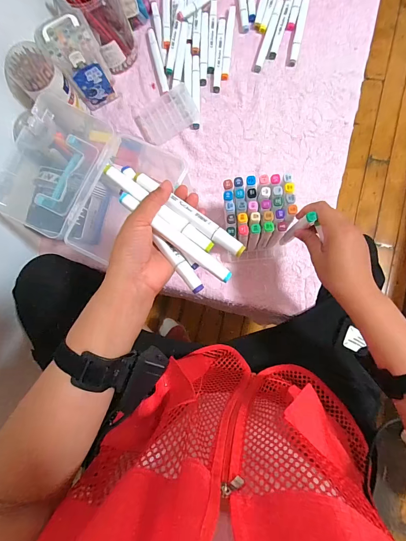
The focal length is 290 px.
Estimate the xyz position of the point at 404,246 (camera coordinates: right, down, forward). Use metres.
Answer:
(0.692, -0.083, 0.980)

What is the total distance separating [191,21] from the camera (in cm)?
59.6

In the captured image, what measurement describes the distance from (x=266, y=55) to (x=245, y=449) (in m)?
0.68

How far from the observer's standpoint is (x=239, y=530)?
0.20 meters

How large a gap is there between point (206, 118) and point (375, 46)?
2.987 feet

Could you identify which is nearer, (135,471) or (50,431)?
(135,471)

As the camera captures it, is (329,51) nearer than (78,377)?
No

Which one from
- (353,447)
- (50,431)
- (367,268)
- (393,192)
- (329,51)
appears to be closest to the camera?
(50,431)

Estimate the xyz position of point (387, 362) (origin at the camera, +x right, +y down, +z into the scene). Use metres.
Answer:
(0.210, 0.105, 0.324)

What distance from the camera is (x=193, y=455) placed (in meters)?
0.26

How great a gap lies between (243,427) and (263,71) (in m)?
0.64

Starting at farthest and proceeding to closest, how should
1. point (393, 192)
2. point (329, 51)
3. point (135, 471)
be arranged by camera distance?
point (393, 192)
point (329, 51)
point (135, 471)

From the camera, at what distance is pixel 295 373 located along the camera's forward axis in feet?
1.51

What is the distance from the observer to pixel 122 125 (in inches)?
24.35

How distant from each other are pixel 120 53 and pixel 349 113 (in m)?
0.46

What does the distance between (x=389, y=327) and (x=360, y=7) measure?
63.9cm

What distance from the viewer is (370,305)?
33.5 cm

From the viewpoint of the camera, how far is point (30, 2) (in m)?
0.48

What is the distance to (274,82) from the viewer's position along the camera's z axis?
1.913 ft

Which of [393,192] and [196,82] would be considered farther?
[393,192]

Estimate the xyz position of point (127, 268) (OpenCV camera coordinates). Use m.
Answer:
(-0.077, -0.002, 0.304)

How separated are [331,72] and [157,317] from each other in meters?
0.84

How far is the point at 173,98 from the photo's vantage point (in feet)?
1.90
